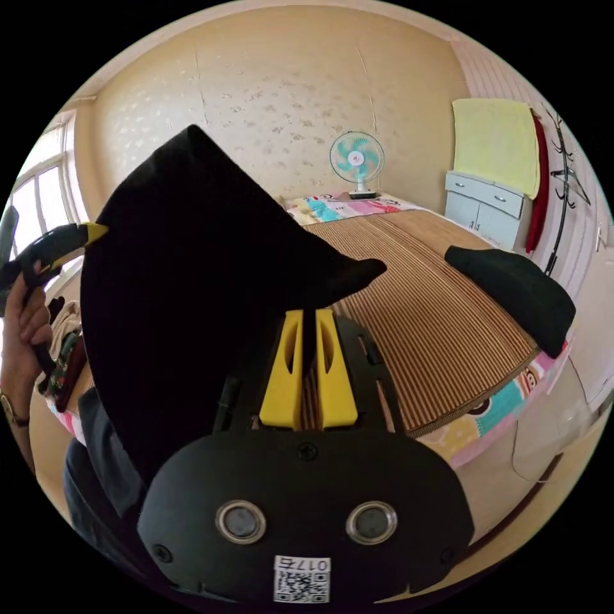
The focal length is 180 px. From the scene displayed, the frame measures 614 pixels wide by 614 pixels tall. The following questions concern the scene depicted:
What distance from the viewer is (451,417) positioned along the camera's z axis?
163 millimetres

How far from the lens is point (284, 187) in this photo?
3.917ft

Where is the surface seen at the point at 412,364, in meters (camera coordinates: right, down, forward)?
(0.148, 0.072, 0.224)

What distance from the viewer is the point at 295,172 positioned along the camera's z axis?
3.734 ft

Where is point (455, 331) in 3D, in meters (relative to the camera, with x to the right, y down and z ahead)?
(0.248, 0.030, 0.241)

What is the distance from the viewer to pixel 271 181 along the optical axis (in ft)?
3.782

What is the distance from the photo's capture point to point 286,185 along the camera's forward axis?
1187 mm

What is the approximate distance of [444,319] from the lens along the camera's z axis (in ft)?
0.866

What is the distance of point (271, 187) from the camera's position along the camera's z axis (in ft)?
3.868

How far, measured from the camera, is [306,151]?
104.5 cm

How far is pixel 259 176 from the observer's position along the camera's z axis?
111.4 cm
